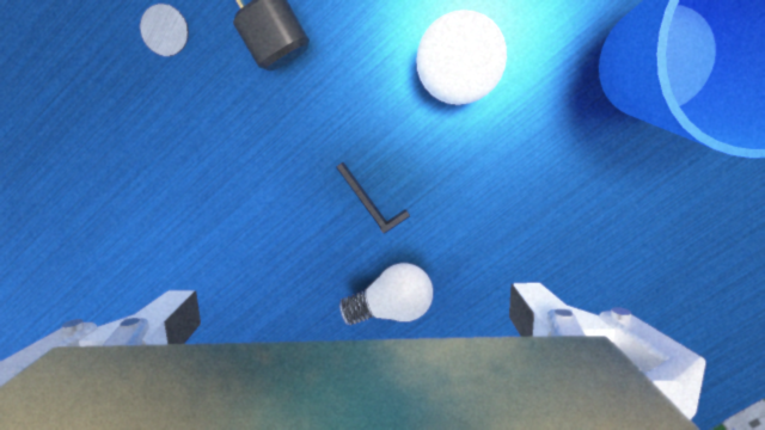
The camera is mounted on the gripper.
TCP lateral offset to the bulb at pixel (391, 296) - right: 0.6 in
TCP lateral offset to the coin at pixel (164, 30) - left: 4.3 in
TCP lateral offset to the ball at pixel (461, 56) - right: 1.7 in
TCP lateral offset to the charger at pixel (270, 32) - left: 1.8 in
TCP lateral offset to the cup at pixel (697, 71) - right: 6.7 in
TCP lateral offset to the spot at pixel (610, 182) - right: 5.4 in
